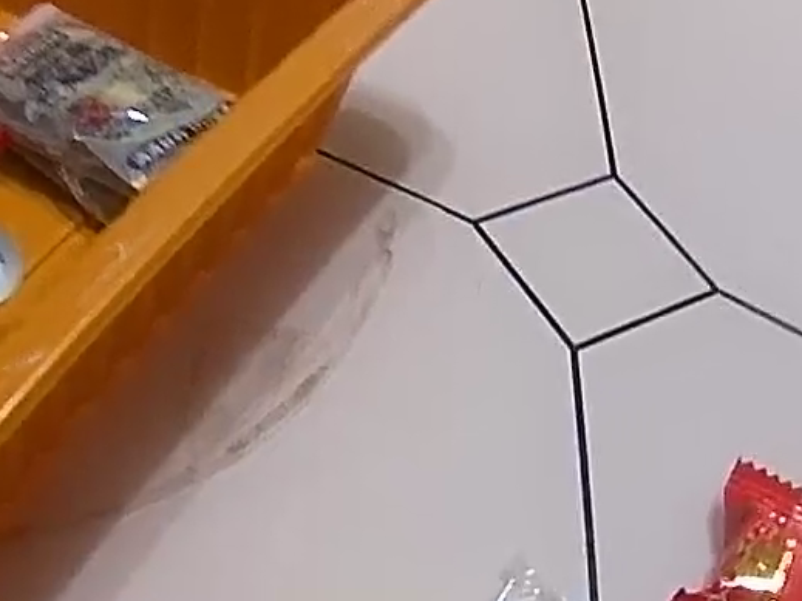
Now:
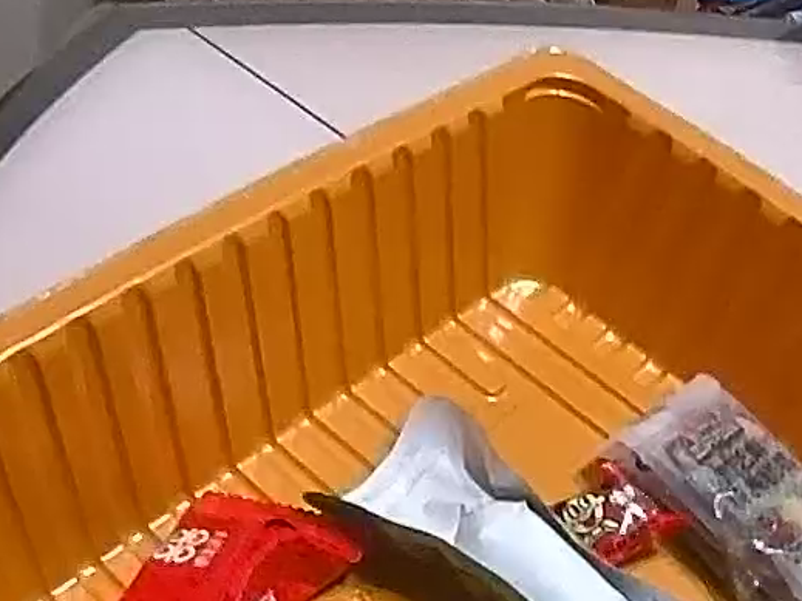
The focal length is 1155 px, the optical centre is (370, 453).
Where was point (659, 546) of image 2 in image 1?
out of view
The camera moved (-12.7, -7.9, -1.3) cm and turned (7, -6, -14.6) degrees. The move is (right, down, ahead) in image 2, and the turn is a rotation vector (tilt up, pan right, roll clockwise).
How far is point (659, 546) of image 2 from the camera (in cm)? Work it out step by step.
Match in image 1: out of view, so can't triangulate
Estimated depth: about 30.6 cm
